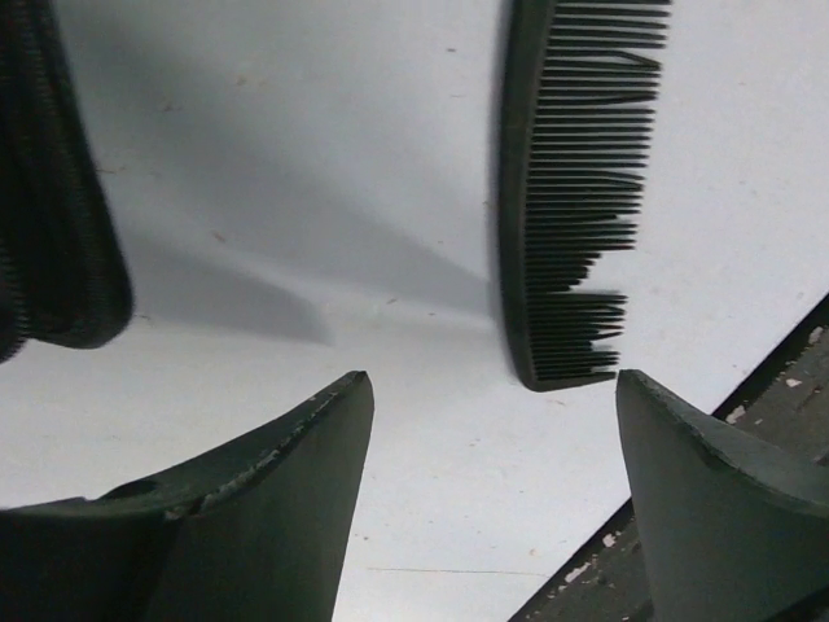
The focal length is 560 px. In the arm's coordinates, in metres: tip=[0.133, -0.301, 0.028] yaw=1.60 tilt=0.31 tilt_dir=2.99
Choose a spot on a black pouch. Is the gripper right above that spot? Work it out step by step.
Black pouch: pixel (35, 264)
Going straight down, the gripper lands at: (489, 341)
Gap right in the picture ~ -0.081 m
Gap up in the picture ~ 0.052 m
Picture right, in the arm's axes = (cos(yaw), sin(yaw)) = (cos(1.60), sin(1.60)) = (-0.029, 1.000)
Picture up, in the arm's axes = (-sin(yaw), cos(yaw)) = (-1.000, -0.029)
Move = gap right * picture right + gap up * picture up = -0.081 * (-0.029, 1.000) + 0.052 * (-1.000, -0.029) = (-0.050, -0.083) m
Target = tip + move = (0.133, -0.301) + (-0.050, -0.083) = (0.083, -0.384) m
Distance to move = sqrt((-0.050)**2 + (-0.083)**2) = 0.097 m
Lined up (within 0.02 m)? 0.097 >= 0.02, so no
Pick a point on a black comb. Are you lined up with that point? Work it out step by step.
Black comb: pixel (580, 90)
Going straight down, the gripper lands at: (489, 341)
Gap right in the picture ~ 0.022 m
Gap up in the picture ~ 0.070 m
Picture right, in the arm's axes = (cos(yaw), sin(yaw)) = (cos(1.60), sin(1.60)) = (-0.029, 1.000)
Picture up, in the arm's axes = (-sin(yaw), cos(yaw)) = (-1.000, -0.029)
Move = gap right * picture right + gap up * picture up = 0.022 * (-0.029, 1.000) + 0.070 * (-1.000, -0.029) = (-0.071, 0.020) m
Target = tip + move = (0.133, -0.301) + (-0.071, 0.020) = (0.062, -0.281) m
Distance to move = sqrt((-0.071)**2 + 0.020**2) = 0.074 m
Lined up (within 0.02 m)? 0.074 >= 0.02, so no
